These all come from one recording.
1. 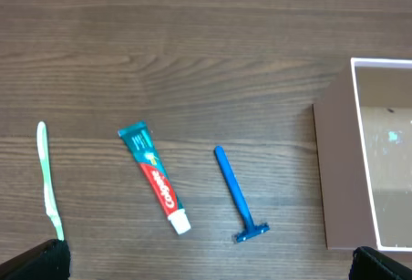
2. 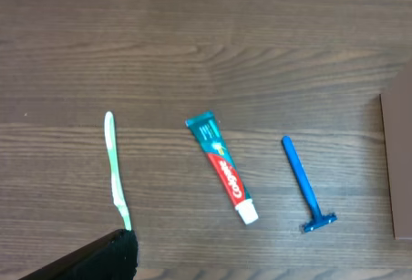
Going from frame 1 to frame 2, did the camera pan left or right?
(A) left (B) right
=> A
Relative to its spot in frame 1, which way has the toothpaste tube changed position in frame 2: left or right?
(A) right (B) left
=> A
